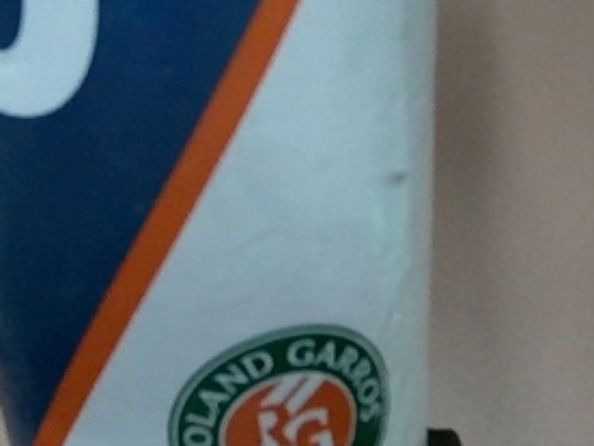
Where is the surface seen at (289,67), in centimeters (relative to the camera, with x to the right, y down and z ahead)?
(-0.1, -1.5, 8.1)

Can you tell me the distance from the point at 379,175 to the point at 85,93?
1.28 inches

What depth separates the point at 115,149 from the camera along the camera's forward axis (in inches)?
3.23

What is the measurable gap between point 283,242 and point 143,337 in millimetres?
19

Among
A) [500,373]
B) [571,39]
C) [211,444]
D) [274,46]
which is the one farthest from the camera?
[500,373]

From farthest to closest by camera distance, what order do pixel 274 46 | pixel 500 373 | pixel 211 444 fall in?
pixel 500 373 → pixel 211 444 → pixel 274 46

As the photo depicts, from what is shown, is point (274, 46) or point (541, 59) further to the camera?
point (541, 59)

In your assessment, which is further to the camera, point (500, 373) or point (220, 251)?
point (500, 373)

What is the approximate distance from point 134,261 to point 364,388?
0.033 meters

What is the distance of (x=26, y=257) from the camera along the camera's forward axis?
9.2 centimetres

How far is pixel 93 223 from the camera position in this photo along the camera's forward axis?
0.087 m

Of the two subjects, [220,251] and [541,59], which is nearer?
[220,251]

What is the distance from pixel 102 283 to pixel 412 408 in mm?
46

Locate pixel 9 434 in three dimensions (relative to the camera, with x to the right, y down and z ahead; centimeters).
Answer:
(-4.0, 2.9, 11.6)

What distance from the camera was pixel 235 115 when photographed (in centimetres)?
8.2

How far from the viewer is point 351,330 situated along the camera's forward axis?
98 mm

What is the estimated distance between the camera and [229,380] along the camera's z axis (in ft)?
0.317

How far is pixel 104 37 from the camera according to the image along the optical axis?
3.01 inches

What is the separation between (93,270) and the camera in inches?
3.53

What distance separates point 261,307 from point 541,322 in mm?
189

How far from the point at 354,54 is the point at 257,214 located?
19mm

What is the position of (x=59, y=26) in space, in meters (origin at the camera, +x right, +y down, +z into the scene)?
(-0.022, -0.018, 0.076)

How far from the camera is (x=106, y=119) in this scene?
80 mm
